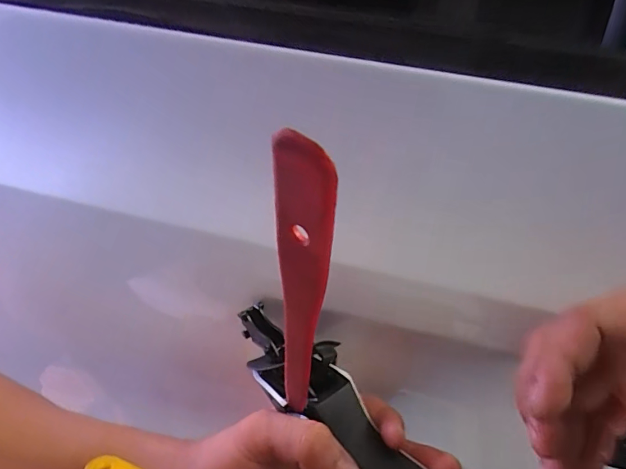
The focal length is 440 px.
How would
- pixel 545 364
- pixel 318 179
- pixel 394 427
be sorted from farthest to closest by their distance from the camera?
pixel 394 427
pixel 545 364
pixel 318 179

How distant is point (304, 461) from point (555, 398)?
4.78 inches

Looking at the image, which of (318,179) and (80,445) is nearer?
(318,179)

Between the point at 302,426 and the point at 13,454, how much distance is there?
177 mm

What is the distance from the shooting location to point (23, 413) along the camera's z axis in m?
0.276

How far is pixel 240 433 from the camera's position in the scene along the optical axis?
0.778 ft

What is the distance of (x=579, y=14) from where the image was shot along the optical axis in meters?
0.275

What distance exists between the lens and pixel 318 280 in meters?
0.139

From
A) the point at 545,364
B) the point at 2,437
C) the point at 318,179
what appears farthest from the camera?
the point at 2,437

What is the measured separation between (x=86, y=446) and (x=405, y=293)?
0.706 feet

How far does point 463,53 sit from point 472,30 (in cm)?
3.8

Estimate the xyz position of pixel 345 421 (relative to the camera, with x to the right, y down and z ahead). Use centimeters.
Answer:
(1.8, 10.4, 24.4)

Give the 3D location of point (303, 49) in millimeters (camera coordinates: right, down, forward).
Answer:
(-6, -105, 248)

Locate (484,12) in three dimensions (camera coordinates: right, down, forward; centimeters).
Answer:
(7.8, -10.1, 20.0)

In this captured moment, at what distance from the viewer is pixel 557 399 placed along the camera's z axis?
165 millimetres

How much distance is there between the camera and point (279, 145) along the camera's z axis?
0.111 m

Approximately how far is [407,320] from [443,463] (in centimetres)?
7.7

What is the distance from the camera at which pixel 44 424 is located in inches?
10.75

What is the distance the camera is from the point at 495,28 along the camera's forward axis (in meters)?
0.231

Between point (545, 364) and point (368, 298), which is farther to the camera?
point (368, 298)

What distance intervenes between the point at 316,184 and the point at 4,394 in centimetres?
29.2

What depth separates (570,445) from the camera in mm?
181
